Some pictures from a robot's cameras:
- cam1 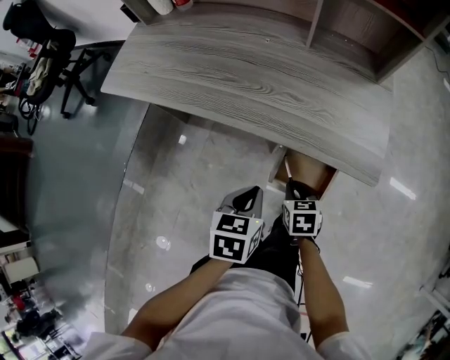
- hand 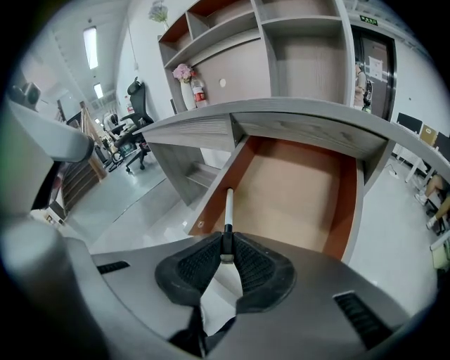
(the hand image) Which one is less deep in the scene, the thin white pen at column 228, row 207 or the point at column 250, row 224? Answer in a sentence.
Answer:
The thin white pen at column 228, row 207 and the point at column 250, row 224 differ in depth, and the closer of them is the thin white pen at column 228, row 207.
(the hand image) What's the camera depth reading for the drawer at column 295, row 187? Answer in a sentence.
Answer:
The estimated depth of the drawer at column 295, row 187 from the camera is 159 millimetres.
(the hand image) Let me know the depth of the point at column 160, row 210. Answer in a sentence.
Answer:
The distance from the camera to the point at column 160, row 210 comes out to 892 millimetres.
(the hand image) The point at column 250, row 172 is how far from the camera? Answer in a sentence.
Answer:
The distance from the camera to the point at column 250, row 172 is 207 millimetres.
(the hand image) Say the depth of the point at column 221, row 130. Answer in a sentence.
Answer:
The scene depth at the point at column 221, row 130 is 166 millimetres.
